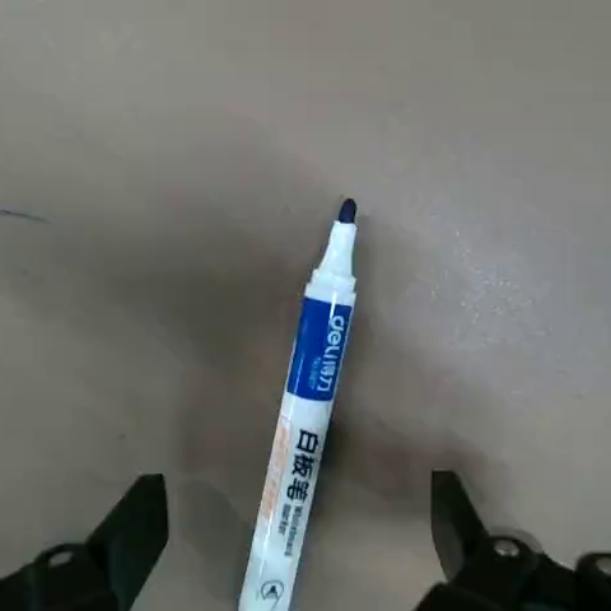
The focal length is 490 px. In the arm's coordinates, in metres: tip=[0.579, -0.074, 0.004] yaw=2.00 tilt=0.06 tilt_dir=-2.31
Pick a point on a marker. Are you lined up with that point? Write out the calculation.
Marker: pixel (309, 407)
Going straight down, the gripper lands at: (302, 480)
Error right in the picture ≈ 0.003 m
Error up in the picture ≈ 0.026 m
Picture right, in the arm's axes = (cos(yaw), sin(yaw)) = (cos(2.00), sin(2.00)) = (-0.416, 0.909)
Picture up, in the arm's axes = (-sin(yaw), cos(yaw)) = (-0.909, -0.416)
Move = error right * picture right + error up * picture up = 0.003 * (-0.416, 0.909) + 0.026 * (-0.909, -0.416) = (-0.025, -0.008) m
Target = tip + move = (0.579, -0.074) + (-0.025, -0.008) = (0.554, -0.082) m
Length of the move = sqrt((-0.025)^2 + (-0.008)^2) = 0.026 m
Lined up (within 0.02 m)? 0.026 >= 0.02, so no
